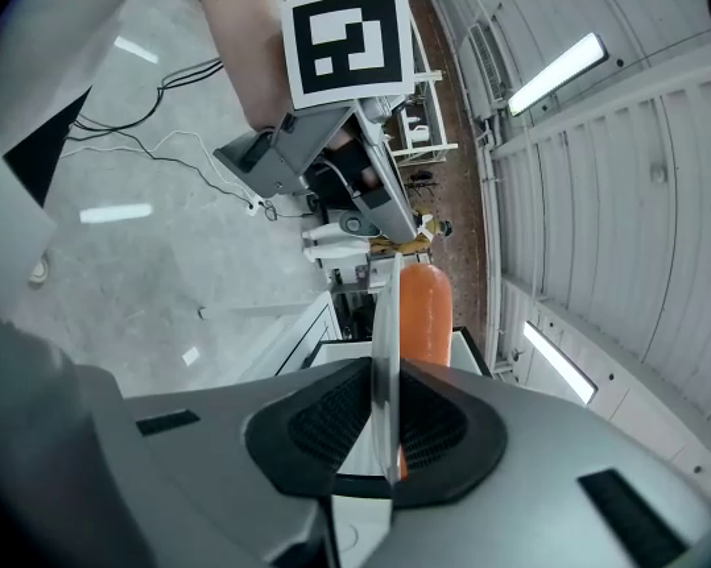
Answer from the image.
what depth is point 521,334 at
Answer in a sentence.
The picture puts point 521,334 at a depth of 2.56 metres.

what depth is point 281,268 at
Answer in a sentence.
The picture puts point 281,268 at a depth of 1.89 metres.

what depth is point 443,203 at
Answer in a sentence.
The picture puts point 443,203 at a depth of 2.69 metres.

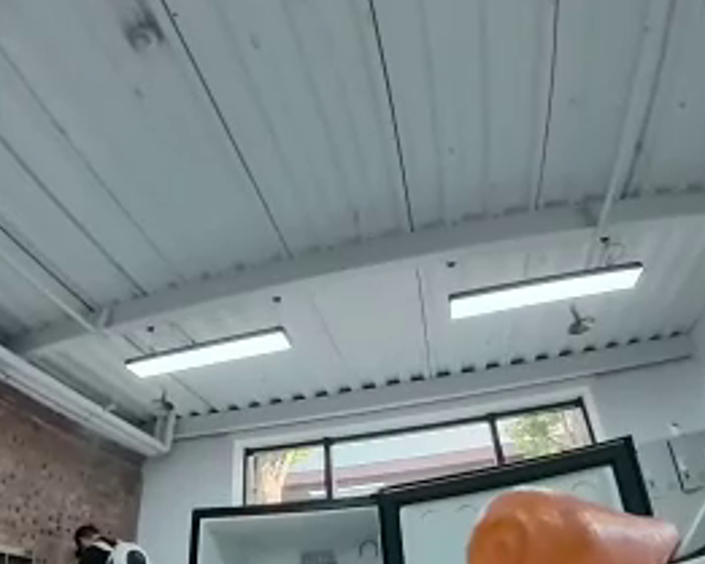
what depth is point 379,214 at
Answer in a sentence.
The picture puts point 379,214 at a depth of 2.30 metres.

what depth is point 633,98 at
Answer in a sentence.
The picture puts point 633,98 at a depth of 1.71 metres.

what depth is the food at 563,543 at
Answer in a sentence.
The picture puts the food at 563,543 at a depth of 0.09 metres.

